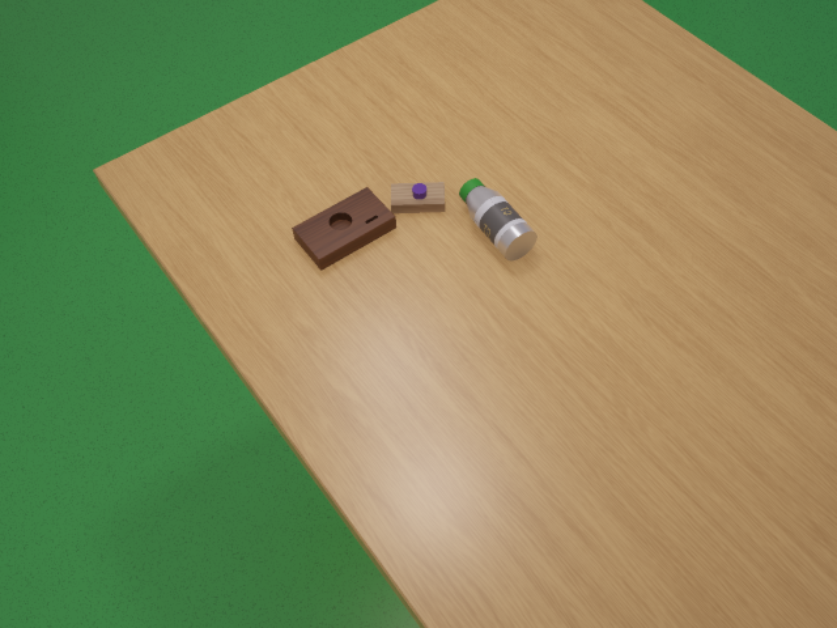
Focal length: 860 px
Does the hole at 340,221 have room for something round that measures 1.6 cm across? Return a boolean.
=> True
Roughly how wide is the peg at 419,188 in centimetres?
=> 1.7
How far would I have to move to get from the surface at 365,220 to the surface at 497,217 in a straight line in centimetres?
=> 15.1
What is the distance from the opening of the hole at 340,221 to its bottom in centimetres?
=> 1.3
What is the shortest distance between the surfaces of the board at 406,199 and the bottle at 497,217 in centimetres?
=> 1.7
